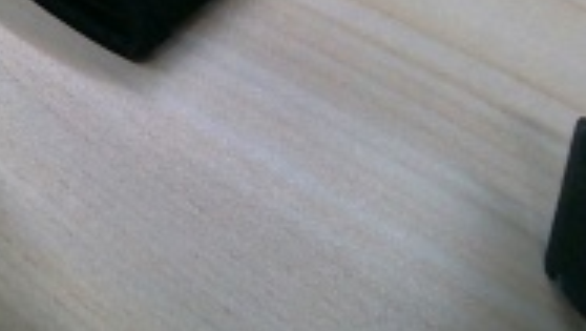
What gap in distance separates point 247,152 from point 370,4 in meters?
0.036

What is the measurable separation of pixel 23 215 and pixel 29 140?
0.47 inches

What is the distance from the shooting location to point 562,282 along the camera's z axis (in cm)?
10.6

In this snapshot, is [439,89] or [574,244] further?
[439,89]

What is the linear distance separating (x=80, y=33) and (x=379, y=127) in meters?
0.051

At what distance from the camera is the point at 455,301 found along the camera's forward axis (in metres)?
0.106

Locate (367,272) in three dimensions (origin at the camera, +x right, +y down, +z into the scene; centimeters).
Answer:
(1.0, 1.5, 10.5)

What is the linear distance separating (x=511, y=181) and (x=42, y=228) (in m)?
0.071

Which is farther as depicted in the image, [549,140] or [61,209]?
[549,140]

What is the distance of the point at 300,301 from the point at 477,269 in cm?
2.6

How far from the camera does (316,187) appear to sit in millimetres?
108

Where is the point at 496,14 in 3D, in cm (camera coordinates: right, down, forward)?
(3.4, -2.6, 12.5)

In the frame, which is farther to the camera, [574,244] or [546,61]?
[546,61]

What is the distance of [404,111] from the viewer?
0.116m

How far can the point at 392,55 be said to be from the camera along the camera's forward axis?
0.119 metres

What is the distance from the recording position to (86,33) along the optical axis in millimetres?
107

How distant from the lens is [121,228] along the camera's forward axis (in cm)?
9.9

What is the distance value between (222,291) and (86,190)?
0.025 meters

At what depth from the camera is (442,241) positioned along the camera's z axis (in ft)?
0.358

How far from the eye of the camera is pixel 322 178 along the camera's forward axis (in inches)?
4.28

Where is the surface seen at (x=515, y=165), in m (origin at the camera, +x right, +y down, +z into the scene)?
(0.033, -0.001, 0.116)
